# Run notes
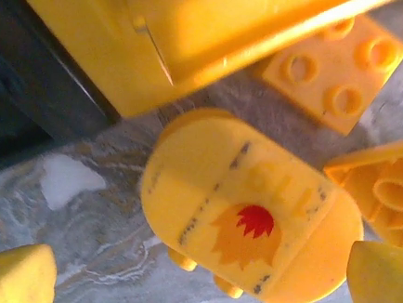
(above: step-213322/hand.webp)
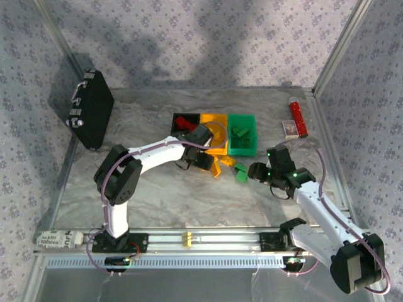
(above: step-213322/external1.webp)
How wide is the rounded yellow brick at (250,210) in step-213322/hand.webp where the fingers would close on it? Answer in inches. Around 1.5 inches across.
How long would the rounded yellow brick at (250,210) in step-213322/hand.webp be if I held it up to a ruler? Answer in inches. Roughly 2.5 inches at its longest.
